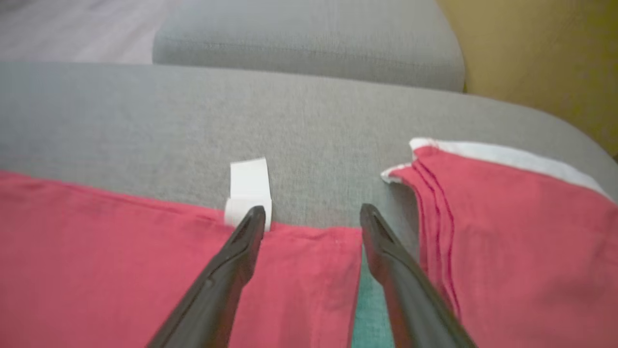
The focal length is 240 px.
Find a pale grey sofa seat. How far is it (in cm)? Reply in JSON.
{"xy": [368, 40], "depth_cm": 36.5}
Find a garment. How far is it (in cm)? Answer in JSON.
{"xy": [106, 253], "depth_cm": 12.5}
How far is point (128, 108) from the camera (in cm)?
20.2
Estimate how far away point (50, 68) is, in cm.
24.5
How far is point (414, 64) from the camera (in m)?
0.367
